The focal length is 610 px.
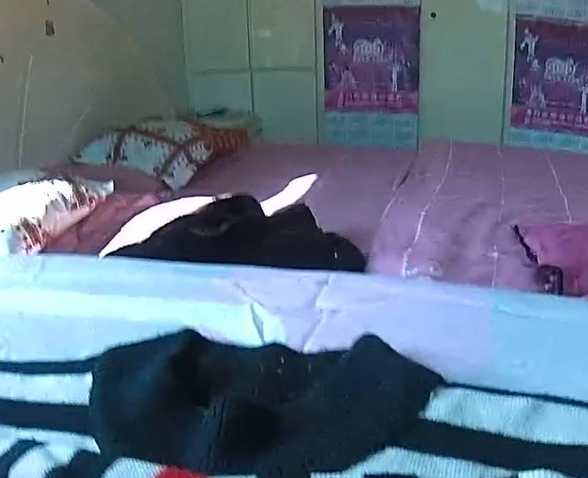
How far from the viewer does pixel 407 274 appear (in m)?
0.912

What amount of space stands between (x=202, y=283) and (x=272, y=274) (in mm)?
44

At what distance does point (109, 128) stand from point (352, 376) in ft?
6.260

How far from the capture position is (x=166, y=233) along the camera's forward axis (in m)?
0.906

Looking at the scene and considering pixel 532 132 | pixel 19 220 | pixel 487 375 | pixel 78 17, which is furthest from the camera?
pixel 532 132

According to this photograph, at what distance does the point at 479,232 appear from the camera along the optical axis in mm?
1064

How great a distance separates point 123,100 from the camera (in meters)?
2.054

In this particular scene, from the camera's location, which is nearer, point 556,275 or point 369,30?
point 556,275

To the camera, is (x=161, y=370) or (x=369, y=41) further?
(x=369, y=41)

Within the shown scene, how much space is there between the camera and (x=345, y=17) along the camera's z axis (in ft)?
7.657

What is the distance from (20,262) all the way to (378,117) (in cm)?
213.2

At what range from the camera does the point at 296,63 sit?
2452mm

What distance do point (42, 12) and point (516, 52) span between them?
5.476 feet

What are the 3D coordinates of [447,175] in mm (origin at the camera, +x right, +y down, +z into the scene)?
(366, -161, 1448)

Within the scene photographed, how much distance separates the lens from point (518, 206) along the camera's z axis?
121.4 centimetres

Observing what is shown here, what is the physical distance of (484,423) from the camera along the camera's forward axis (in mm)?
225

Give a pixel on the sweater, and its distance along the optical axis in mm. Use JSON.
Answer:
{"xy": [525, 423], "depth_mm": 222}

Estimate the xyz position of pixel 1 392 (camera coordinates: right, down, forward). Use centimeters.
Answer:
(-14.8, 6.9, 27.3)
